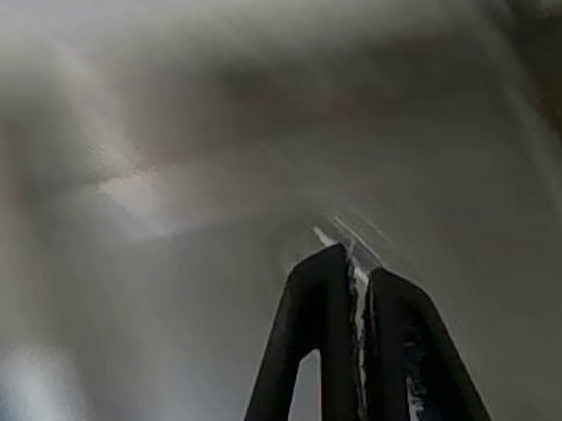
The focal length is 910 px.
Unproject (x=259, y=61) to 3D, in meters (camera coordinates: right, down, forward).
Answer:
(-0.013, -0.084, 0.532)

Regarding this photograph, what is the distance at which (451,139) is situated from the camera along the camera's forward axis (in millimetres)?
576

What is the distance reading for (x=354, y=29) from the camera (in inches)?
22.15

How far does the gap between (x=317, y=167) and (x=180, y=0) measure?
12.3 centimetres

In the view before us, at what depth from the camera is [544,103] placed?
0.61 metres

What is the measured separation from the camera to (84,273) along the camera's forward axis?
452 mm

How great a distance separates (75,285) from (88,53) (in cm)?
13.1

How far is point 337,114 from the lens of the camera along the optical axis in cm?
54.3

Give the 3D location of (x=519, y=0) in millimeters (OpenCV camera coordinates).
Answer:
(152, -133, 600)

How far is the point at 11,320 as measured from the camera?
41.9cm

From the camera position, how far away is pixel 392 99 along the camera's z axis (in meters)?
0.56

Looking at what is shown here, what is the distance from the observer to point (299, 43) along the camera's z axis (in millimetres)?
546

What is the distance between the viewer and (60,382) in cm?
41.4

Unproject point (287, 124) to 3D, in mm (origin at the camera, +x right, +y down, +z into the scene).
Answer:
(3, -48, 529)
